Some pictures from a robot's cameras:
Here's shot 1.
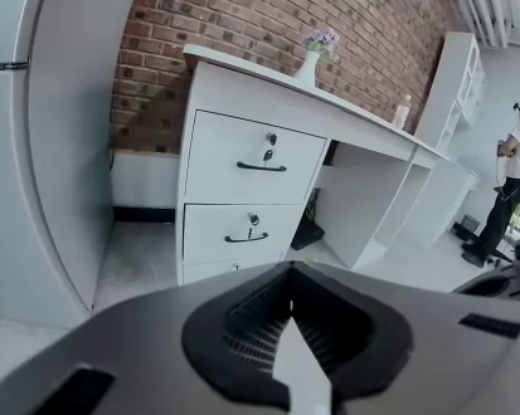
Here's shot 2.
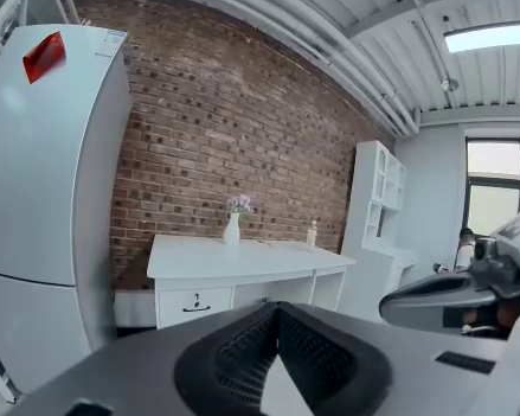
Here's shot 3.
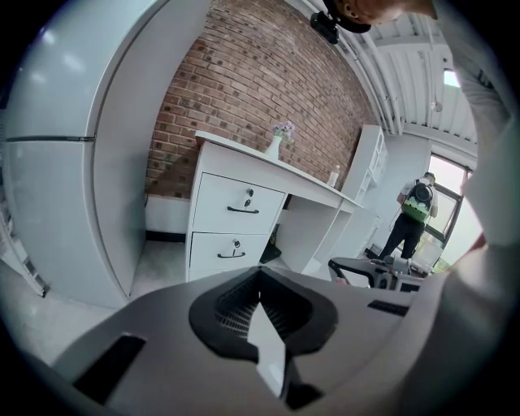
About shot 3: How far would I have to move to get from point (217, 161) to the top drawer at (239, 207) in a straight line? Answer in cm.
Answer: roughly 16.0 centimeters
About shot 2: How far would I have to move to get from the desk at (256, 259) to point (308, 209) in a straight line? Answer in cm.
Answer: roughly 92.3 centimeters
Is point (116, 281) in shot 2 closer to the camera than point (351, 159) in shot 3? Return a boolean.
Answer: true
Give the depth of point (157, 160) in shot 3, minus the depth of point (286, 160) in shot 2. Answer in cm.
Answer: -88.2 centimeters
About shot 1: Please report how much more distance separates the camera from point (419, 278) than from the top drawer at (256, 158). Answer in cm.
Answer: roughly 60.0 centimeters
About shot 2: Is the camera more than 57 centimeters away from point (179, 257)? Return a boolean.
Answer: true
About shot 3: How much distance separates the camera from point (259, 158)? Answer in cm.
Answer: roughly 33.3 centimeters
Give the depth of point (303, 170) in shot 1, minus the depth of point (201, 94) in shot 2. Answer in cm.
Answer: -66.2 centimeters
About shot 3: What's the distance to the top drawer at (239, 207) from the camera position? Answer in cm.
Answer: roughly 39.6 centimeters
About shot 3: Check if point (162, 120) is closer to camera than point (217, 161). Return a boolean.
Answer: false
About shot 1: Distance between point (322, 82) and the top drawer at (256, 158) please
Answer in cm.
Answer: roughly 80.9 centimeters
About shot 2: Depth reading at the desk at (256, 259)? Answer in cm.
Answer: roughly 91.7 centimeters
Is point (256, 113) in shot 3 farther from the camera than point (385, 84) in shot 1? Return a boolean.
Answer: false
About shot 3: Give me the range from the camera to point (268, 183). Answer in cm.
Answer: roughly 40.6 centimeters
